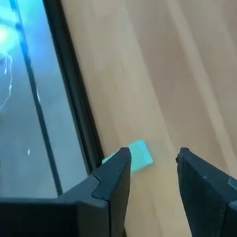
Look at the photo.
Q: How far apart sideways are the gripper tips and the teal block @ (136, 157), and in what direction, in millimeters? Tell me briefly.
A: 9 mm to the left.
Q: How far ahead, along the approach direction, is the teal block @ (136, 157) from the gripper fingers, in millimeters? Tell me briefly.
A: Around 121 mm forward.
